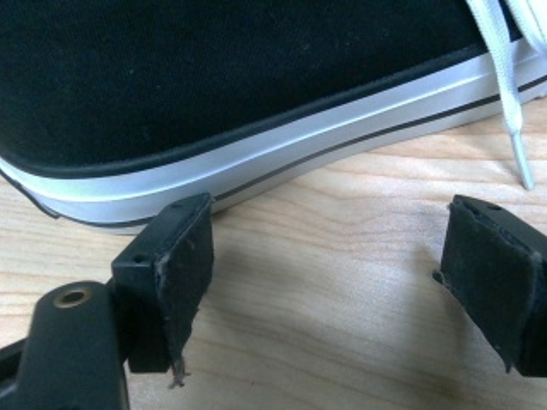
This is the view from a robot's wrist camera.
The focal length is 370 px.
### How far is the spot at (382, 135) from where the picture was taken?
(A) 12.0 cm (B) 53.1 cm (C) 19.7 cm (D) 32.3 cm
A

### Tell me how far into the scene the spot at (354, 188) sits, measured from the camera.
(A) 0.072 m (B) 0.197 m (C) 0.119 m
C

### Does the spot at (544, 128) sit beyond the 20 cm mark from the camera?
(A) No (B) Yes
A

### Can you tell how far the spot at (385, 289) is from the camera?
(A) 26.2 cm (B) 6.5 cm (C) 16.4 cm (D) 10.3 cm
D

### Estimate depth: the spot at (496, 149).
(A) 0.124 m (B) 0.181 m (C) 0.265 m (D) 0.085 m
A

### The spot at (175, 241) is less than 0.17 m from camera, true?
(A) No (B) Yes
B

